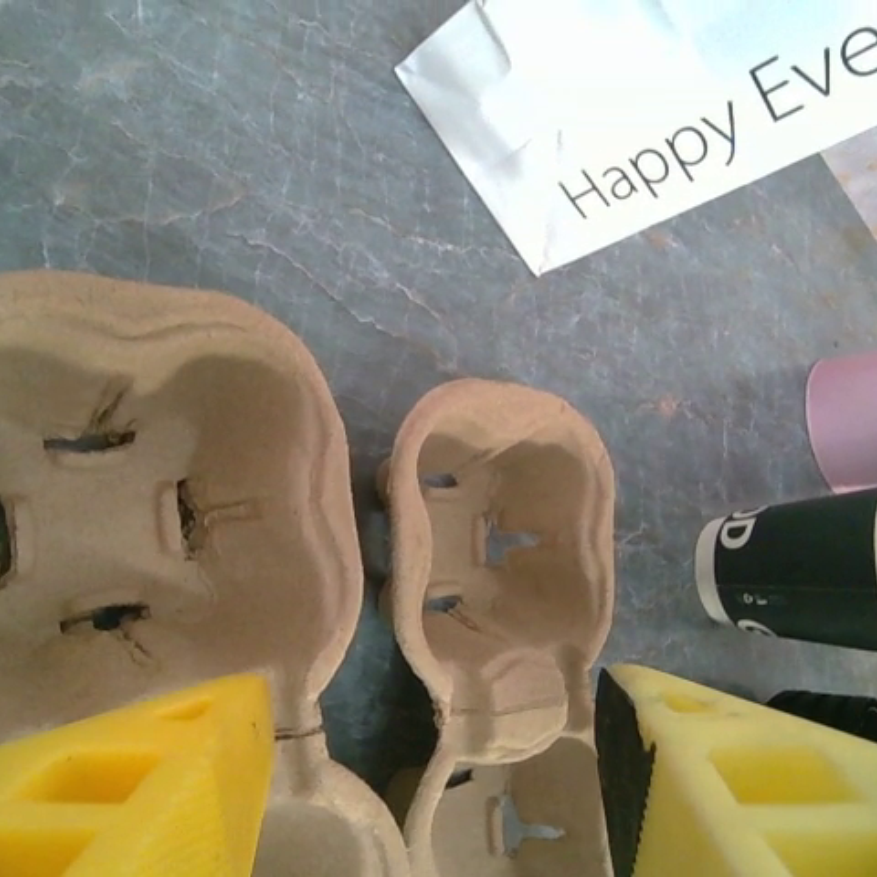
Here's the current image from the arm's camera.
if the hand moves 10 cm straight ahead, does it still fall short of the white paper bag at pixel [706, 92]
yes

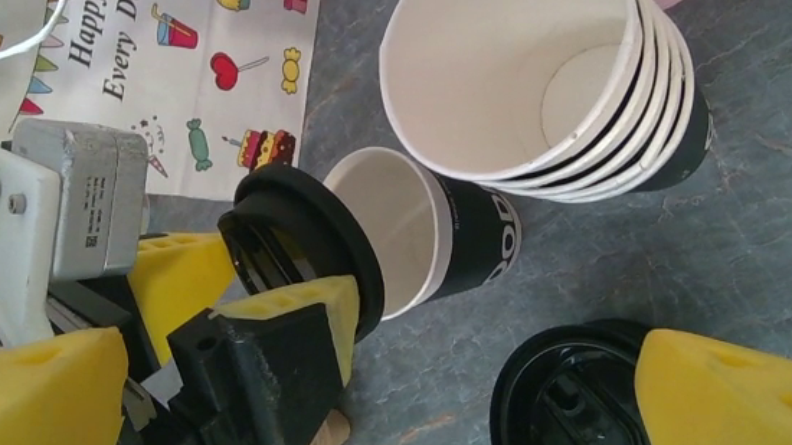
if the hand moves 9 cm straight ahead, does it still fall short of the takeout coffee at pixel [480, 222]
yes

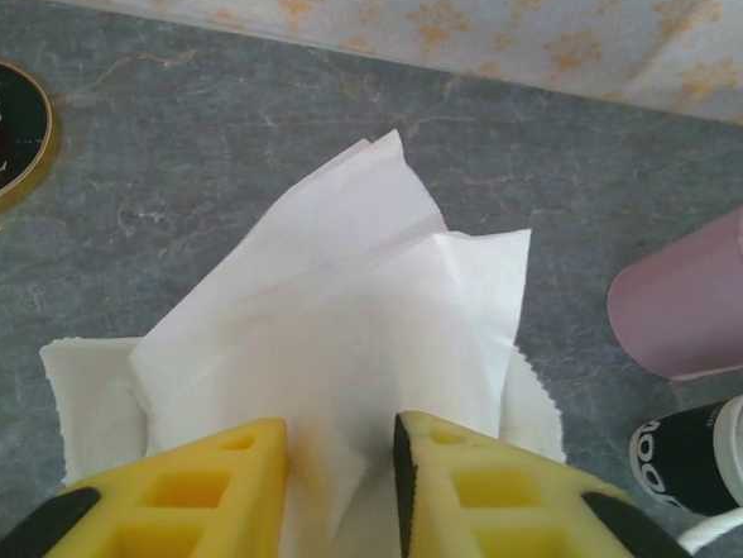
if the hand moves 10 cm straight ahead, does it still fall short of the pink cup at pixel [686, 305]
yes

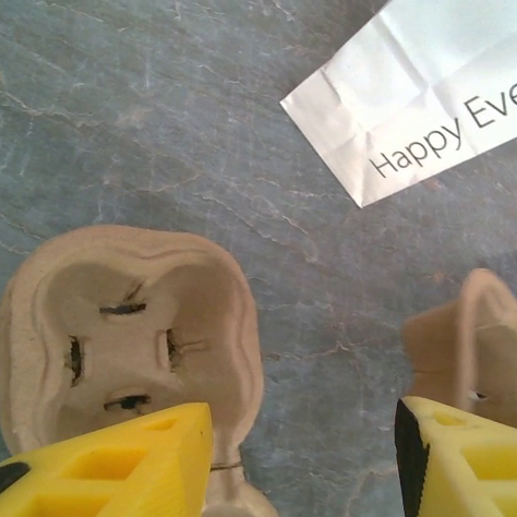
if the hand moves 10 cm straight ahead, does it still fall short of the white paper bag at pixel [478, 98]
yes

